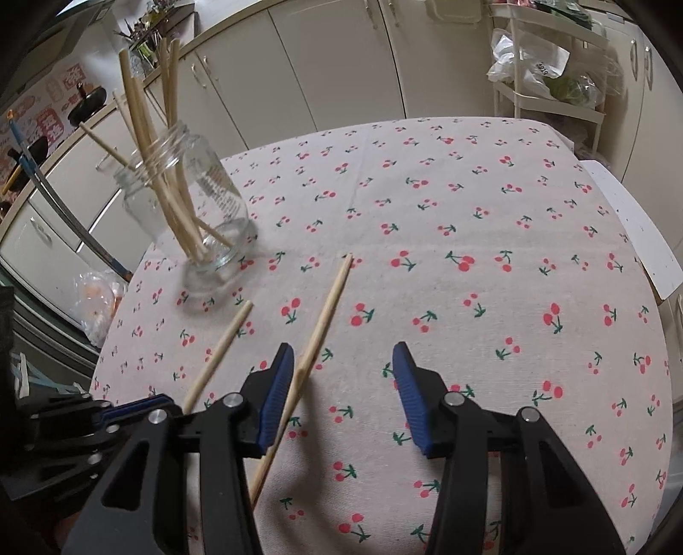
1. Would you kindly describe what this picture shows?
A black gripper with blue fingertips reaches over a table with a cherry-print cloth, where wooden sticks lie near a glass jar holding more sticks, with pale kitchen cabinets behind.
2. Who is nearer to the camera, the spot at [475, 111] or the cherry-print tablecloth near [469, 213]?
The cherry-print tablecloth near [469, 213]
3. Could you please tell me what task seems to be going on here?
Picking up wooden sticks
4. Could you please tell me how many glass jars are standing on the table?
There is one glass jar on the table.
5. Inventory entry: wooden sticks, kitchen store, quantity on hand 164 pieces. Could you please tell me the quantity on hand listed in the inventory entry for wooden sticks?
The quantity on hand is 164 pieces.
